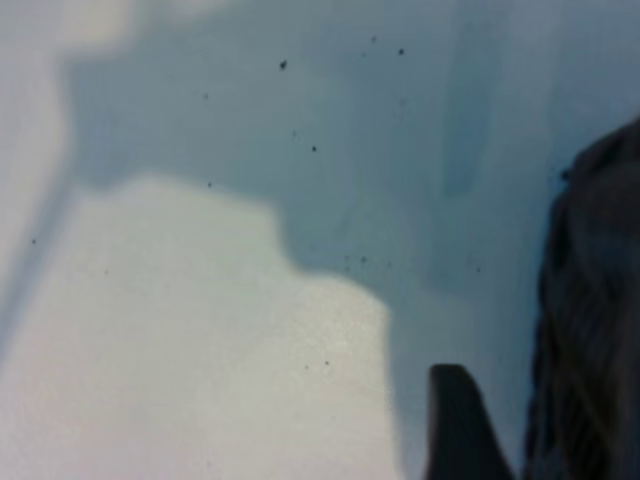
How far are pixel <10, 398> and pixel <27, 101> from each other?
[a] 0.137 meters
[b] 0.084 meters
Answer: b
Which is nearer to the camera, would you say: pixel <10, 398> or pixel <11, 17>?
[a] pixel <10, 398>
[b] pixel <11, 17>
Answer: b
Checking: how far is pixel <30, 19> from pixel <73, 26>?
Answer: 0.009 meters.
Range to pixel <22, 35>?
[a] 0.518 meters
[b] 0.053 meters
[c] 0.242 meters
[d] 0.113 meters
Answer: d
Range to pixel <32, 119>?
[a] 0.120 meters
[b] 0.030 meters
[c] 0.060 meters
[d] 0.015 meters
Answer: a
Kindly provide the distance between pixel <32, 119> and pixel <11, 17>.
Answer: 0.022 meters.
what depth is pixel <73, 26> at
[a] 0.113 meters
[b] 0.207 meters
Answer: a
